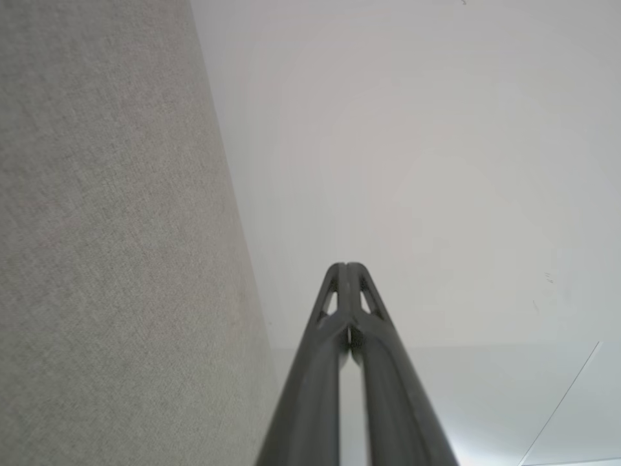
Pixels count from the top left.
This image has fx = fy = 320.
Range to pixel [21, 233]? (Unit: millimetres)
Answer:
Around 157 mm.
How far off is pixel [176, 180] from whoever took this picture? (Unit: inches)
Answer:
Around 10.9 in.
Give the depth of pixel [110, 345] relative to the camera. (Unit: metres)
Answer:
Around 0.208 m.
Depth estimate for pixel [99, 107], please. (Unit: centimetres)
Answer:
Around 19.8 cm.
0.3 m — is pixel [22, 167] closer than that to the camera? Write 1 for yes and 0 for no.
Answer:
1
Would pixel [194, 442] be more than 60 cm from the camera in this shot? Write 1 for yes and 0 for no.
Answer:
0
